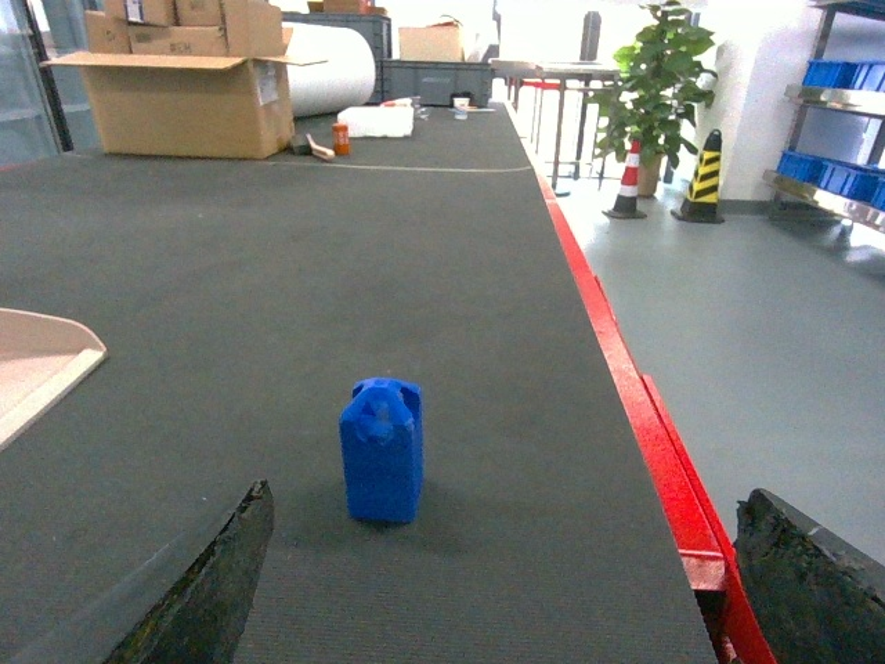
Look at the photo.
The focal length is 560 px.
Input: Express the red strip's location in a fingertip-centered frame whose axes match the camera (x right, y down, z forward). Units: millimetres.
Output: (151, 32, 400)
